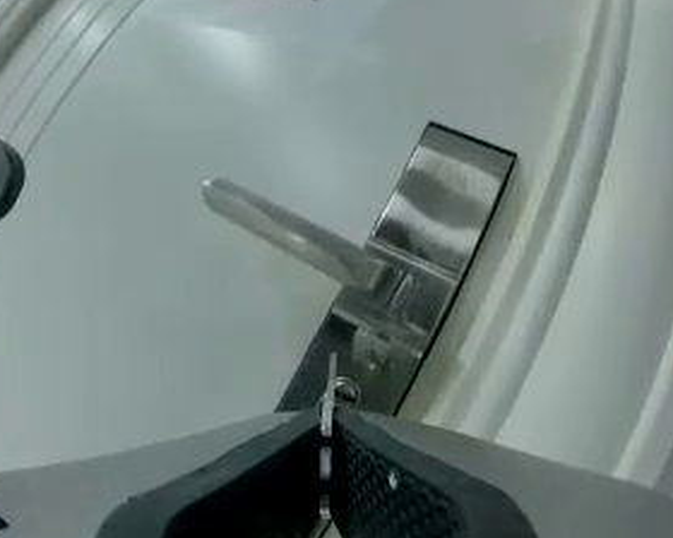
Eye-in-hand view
farther from lens, the point at [614, 366] or the point at [460, 270]: The point at [460, 270].
the point at [383, 404] range from camera: 8.3 inches.
the point at [383, 404] to the point at [97, 452] dist: 9.3 inches.
distance from camera to the point at [460, 246]: 8.9 inches.
spatial distance the point at [614, 366] to the point at [157, 275]: 12.2 inches.
